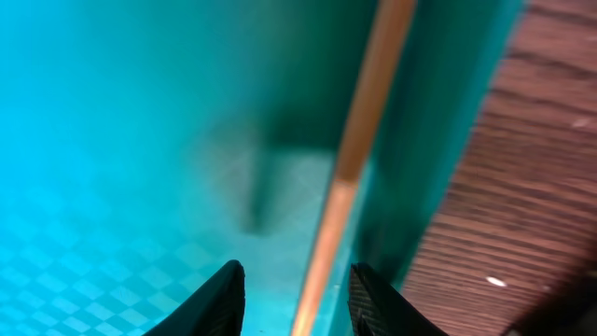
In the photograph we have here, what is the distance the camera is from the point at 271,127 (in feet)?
0.281

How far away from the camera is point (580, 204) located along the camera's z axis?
0.088 m

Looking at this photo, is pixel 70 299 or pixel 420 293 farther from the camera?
pixel 70 299

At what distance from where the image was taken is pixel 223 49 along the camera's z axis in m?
0.076

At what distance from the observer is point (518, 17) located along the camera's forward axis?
6.6cm

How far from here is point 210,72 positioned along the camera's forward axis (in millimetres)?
79

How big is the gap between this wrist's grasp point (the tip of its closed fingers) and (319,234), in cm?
1.6

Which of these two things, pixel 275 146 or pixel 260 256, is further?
pixel 260 256

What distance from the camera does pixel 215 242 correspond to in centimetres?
10.9

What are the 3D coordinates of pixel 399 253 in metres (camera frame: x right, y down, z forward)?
(0.036, 0.030, 0.104)

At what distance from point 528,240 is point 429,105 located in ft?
0.196

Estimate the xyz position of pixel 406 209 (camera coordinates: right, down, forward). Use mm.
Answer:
(35, 14, 95)

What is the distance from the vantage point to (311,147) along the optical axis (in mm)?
88

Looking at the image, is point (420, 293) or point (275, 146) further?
point (420, 293)

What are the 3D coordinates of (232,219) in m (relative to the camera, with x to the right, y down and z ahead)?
(-0.021, 0.018, 0.103)

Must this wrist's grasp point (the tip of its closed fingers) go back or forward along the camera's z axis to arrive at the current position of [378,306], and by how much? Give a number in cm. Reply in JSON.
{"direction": "back", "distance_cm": 2.9}

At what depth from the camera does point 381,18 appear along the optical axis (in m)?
0.068

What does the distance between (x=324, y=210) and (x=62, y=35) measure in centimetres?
8.9

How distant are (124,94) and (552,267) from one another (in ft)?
0.483

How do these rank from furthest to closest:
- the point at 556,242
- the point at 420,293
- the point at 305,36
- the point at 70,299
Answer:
the point at 70,299
the point at 420,293
the point at 556,242
the point at 305,36

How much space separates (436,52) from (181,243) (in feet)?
0.335

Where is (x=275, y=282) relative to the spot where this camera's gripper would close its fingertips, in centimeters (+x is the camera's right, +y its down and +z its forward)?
(-0.8, 1.1, 2.5)

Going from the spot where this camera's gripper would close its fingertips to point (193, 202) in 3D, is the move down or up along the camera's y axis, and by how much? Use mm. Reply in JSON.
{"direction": "up", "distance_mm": 23}

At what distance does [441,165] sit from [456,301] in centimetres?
6.4

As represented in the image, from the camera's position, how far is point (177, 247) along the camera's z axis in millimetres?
114

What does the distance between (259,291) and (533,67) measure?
0.116m

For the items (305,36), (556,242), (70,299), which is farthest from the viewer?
(70,299)
